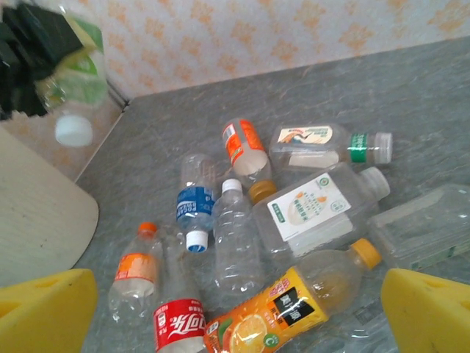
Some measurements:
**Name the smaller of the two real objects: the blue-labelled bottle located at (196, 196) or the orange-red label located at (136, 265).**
orange-red label

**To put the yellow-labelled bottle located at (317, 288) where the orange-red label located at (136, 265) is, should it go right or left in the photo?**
left

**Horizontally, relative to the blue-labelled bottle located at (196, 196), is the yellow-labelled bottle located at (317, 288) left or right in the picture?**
right

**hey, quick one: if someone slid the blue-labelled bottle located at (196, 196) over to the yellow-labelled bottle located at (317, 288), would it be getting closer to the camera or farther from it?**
closer

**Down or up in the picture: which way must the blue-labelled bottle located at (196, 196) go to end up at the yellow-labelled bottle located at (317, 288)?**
down

